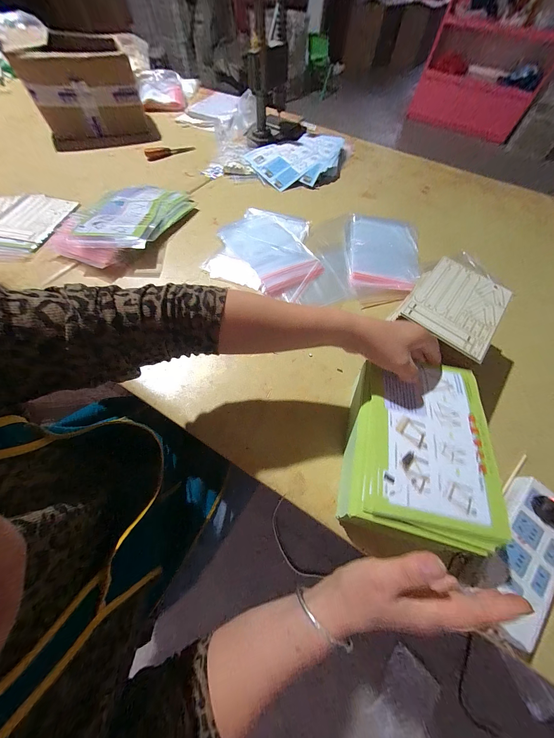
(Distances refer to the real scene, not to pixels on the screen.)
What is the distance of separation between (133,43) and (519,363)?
1667 mm

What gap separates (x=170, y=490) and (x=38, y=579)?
28.3 centimetres

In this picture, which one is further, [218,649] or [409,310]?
[409,310]

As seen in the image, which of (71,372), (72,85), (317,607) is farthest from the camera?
(72,85)

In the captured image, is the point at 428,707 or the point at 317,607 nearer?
the point at 317,607

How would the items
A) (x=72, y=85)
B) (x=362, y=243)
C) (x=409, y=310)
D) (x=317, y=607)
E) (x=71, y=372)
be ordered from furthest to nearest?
(x=72, y=85), (x=362, y=243), (x=409, y=310), (x=317, y=607), (x=71, y=372)

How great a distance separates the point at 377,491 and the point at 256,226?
2.094 ft

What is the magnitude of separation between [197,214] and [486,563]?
90.8 cm

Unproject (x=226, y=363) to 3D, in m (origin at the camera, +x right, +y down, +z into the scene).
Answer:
(-0.093, -0.010, 0.430)

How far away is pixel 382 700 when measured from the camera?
0.727 m

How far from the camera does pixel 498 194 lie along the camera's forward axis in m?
0.744

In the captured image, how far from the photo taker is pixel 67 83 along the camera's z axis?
0.700 m

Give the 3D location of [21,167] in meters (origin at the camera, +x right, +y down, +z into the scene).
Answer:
(-0.918, -0.725, 0.835)

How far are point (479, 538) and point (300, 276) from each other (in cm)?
50.9

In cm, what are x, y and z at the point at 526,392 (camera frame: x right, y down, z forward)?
(47.3, 4.5, 44.1)

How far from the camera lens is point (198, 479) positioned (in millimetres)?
456

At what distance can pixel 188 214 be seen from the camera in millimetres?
626

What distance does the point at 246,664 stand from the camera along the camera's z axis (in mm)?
244

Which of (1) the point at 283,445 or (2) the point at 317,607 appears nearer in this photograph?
(2) the point at 317,607

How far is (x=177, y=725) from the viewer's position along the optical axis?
209mm

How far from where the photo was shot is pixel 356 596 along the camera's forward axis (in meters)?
0.221

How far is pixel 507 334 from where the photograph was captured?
1.622 feet

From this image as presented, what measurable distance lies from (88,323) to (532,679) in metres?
1.368
